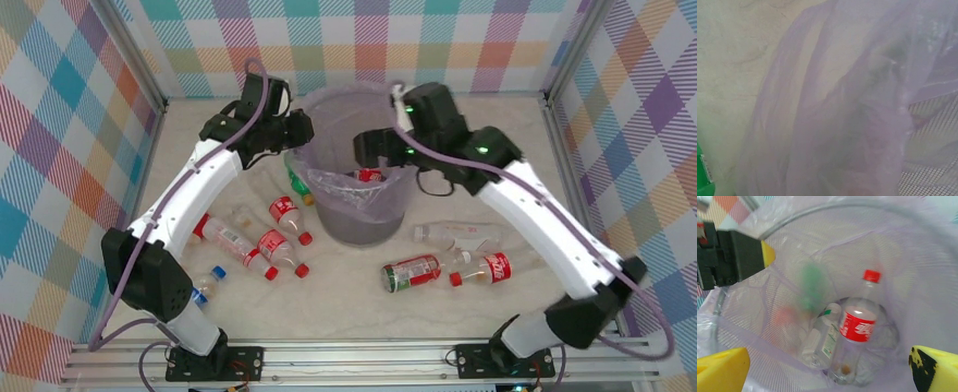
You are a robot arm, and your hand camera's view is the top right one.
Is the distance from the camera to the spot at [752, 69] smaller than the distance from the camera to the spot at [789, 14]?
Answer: Yes
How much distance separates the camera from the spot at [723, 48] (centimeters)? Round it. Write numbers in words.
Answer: Thirty-five centimetres
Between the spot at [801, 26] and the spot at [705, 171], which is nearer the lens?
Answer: The spot at [705, 171]
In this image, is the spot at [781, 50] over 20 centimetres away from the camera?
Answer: Yes
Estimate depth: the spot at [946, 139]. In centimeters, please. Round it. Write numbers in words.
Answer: Twenty-five centimetres
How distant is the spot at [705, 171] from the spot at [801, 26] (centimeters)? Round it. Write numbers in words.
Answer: Twenty-seven centimetres
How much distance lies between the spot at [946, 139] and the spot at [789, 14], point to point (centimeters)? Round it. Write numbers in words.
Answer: Thirty centimetres
